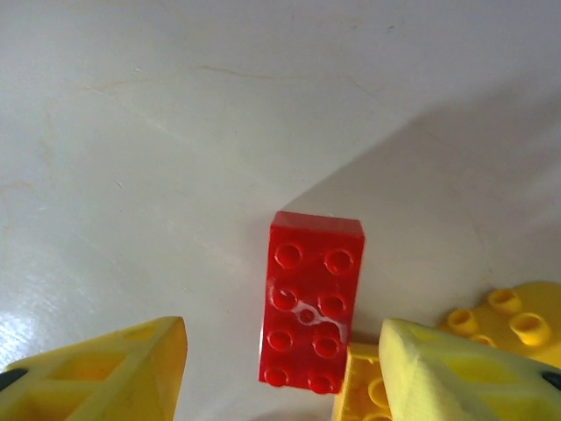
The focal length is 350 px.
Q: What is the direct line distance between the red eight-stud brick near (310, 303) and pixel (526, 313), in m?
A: That's roughly 0.069 meters.
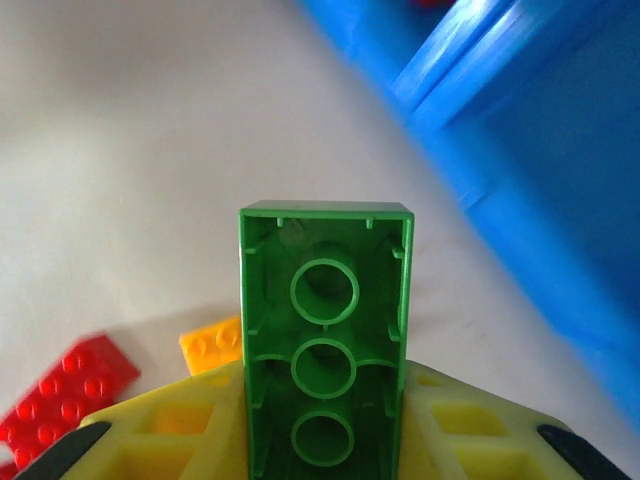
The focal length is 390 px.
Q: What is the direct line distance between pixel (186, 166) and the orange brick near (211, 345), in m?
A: That's roughly 0.094 meters.
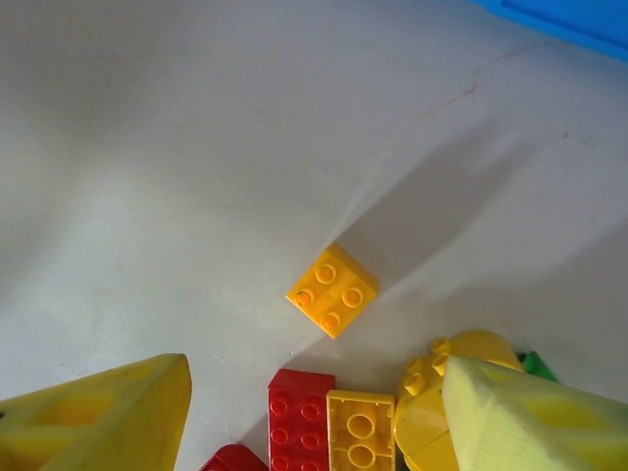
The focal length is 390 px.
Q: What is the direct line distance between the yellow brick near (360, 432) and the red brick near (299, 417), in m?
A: That's roughly 0.030 meters.
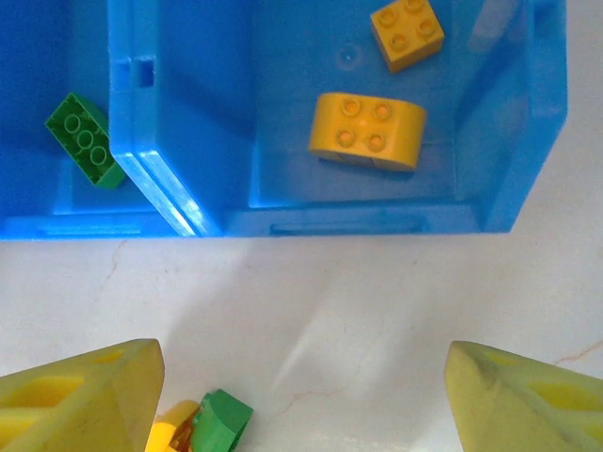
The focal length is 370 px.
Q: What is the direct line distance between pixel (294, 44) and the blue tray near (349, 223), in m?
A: That's roughly 0.136 meters.
